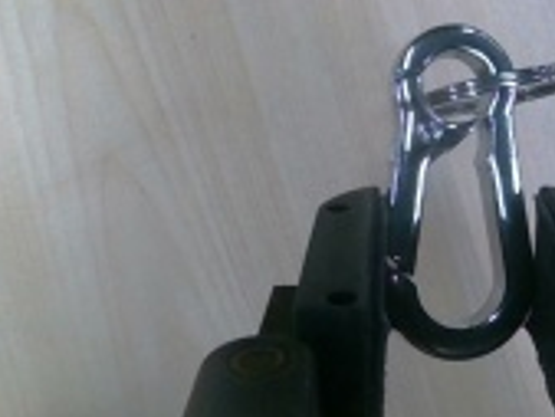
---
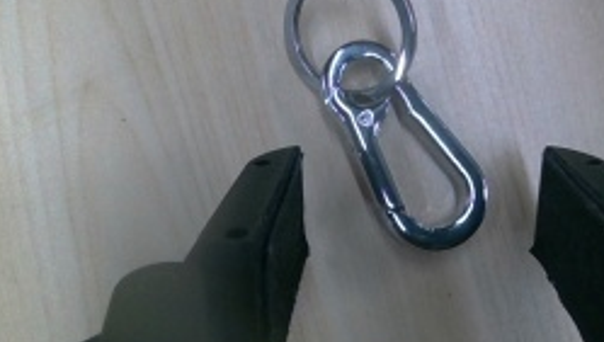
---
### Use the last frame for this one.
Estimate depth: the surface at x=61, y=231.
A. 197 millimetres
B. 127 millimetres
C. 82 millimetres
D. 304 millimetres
B.

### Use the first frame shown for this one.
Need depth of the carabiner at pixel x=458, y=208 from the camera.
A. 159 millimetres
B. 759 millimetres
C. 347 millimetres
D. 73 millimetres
A.

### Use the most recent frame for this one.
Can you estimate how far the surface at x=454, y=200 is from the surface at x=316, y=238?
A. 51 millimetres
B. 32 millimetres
B.

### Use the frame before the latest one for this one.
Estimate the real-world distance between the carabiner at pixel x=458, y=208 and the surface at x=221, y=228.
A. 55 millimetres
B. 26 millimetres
A.

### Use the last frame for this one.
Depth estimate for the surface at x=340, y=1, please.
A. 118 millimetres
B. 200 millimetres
A.

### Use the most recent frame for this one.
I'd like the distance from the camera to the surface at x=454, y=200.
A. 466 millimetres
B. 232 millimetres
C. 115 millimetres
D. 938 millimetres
C.

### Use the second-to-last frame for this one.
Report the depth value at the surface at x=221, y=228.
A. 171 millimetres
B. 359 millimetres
A.

